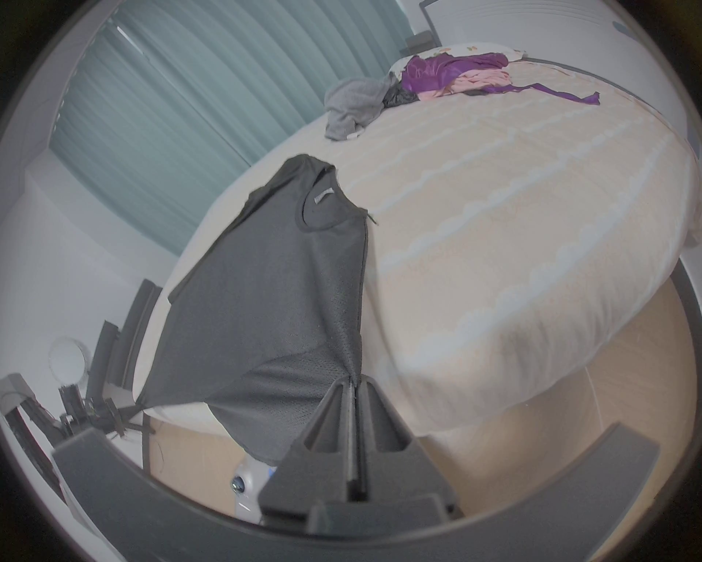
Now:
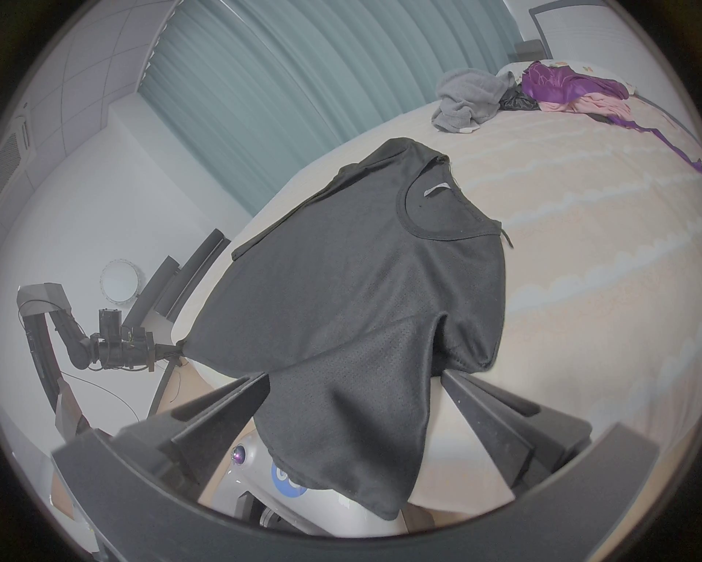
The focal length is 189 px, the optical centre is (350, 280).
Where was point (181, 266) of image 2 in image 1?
[120, 328]
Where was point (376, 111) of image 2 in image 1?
[280, 127]
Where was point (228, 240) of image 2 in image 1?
[160, 288]
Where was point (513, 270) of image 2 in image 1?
[378, 242]
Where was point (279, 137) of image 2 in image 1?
[190, 169]
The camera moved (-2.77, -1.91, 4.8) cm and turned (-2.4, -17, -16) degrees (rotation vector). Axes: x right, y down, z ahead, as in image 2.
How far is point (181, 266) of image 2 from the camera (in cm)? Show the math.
Match in image 1: (120, 328)
Lens distortion: too large to triangulate
Depth by eye: about 168.5 cm
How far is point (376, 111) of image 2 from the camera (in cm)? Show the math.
Match in image 1: (280, 127)
Lens distortion: too large to triangulate
Depth by eye: about 113.8 cm
